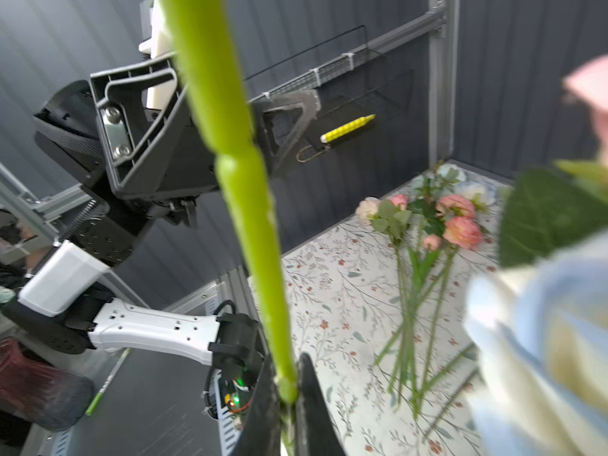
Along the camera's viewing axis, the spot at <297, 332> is 56.0 centimeters out.
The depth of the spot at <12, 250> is 59.2 centimeters.
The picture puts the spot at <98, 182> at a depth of 23.4 centimeters.
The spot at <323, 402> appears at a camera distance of 7.0 centimeters.
